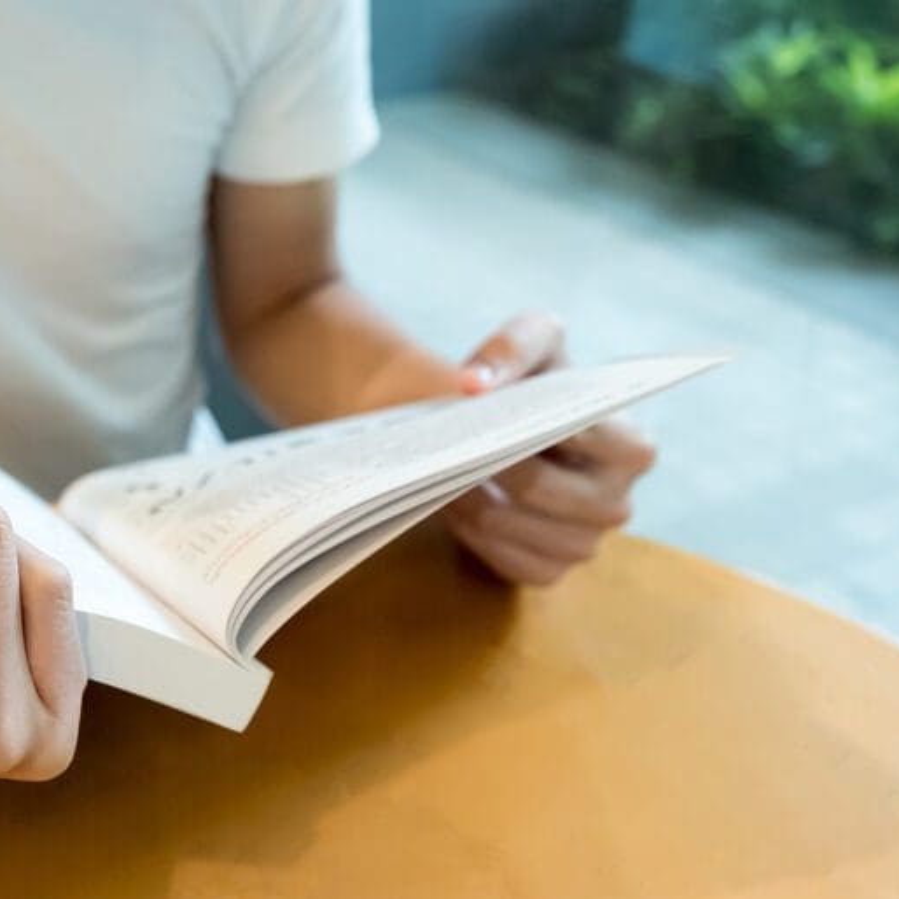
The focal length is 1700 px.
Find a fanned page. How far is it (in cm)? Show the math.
Pixel: (329, 490)
Edges: (119, 564), (717, 359)
Size in pixels = sqrt((717 - 119)^2 + (564 - 359)^2) = 632 px
Real size ≈ 14.5 cm
Depth = focal length * real size / size in pixels = 1700 * 14.5 / 632 = 39.0 cm
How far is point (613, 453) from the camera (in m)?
0.46
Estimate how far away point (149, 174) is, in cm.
53.2
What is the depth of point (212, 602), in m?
0.37
